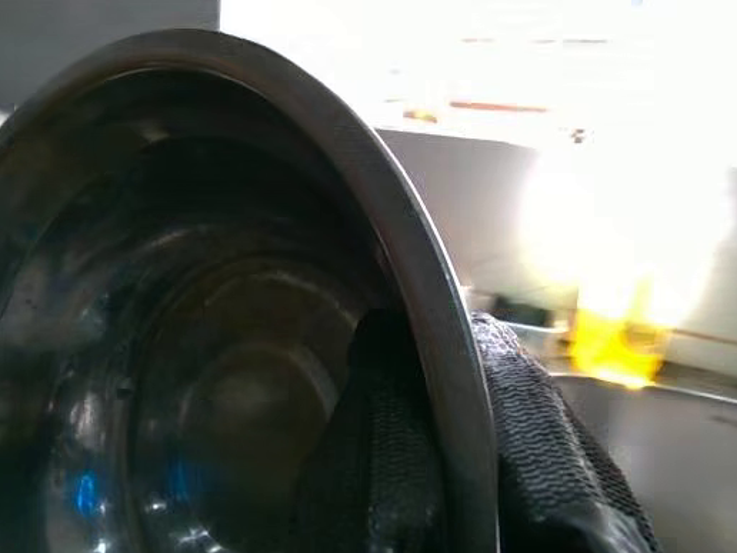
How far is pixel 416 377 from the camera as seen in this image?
6.9 cm

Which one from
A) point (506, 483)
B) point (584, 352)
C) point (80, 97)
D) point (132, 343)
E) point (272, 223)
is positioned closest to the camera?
point (506, 483)

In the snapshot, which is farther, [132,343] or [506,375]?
[132,343]

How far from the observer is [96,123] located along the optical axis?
114mm

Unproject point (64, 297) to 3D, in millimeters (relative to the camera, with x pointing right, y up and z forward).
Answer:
(-74, -5, 143)

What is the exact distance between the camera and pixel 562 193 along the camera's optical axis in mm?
564

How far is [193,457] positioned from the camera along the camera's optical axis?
14.5 cm

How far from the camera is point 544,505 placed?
2.21 inches

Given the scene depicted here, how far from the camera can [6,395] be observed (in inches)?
5.60

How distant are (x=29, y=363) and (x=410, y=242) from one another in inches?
4.74

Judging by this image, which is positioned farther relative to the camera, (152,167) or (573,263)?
(573,263)

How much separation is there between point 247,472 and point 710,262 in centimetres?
51.7

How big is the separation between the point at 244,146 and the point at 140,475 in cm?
9.1

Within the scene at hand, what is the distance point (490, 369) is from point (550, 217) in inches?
20.93

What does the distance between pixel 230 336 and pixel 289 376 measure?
0.065 ft

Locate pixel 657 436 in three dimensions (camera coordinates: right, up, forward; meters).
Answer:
(0.251, -0.139, 0.494)

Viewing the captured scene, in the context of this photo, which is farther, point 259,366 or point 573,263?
point 573,263

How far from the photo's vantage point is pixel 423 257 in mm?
65

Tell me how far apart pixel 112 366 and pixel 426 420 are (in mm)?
112

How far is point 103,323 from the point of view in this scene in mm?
147

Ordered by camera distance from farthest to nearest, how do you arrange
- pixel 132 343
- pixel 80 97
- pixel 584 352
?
pixel 584 352, pixel 132 343, pixel 80 97

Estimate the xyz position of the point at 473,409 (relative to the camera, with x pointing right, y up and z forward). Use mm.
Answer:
(11, -14, 62)

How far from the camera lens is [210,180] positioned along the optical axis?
0.411 feet
